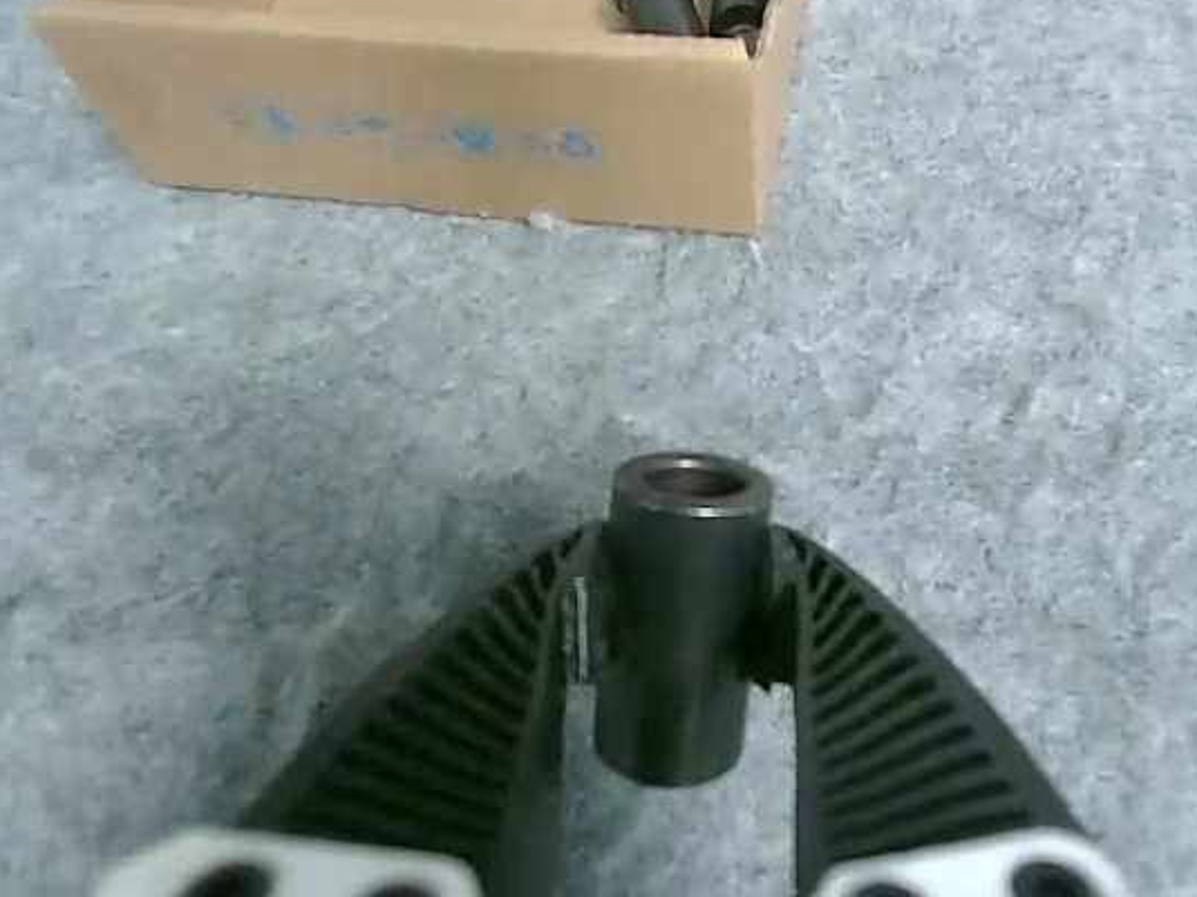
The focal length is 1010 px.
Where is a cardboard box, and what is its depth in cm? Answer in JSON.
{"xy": [421, 135], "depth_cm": 21.5}
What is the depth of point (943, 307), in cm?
21.2
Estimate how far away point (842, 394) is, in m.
0.20
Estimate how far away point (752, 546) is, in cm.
12.1
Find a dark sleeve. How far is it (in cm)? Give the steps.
Location: (681, 598)
Edge pixels: (674, 786), (682, 453)
Span in pixels = sqrt((682 - 674)^2 + (786 - 453)^2) = 333 px
True span ≈ 4.1 cm
Depth = focal length * true span / span in pixels = 1010 * 4.1 / 333 = 12.4 cm
